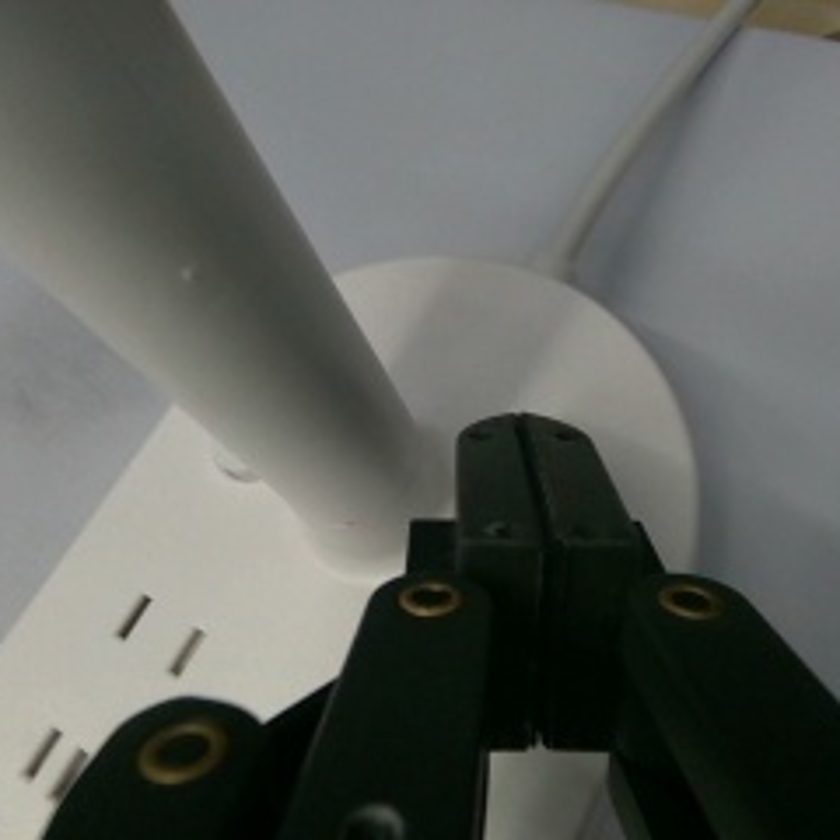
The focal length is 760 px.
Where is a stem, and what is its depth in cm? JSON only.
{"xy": [138, 264], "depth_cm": 6.0}
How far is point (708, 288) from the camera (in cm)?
16.2
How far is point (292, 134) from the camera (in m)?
0.218
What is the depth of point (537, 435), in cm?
9.3
